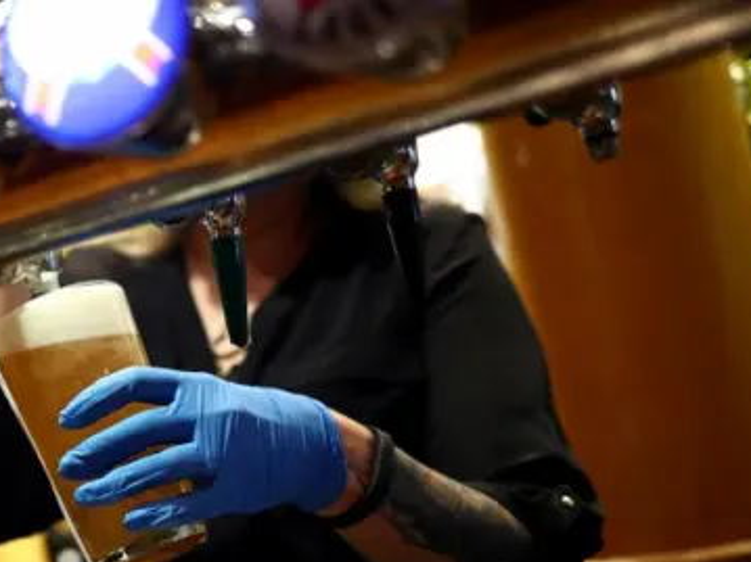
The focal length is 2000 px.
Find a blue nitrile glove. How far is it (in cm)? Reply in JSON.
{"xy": [203, 448], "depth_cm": 100.7}
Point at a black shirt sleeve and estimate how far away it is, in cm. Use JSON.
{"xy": [496, 395], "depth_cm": 135.0}
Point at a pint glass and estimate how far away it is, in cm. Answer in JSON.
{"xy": [47, 387], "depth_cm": 105.1}
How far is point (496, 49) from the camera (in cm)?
77.9
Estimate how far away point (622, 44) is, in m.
0.766
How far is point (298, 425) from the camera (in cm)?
107.7
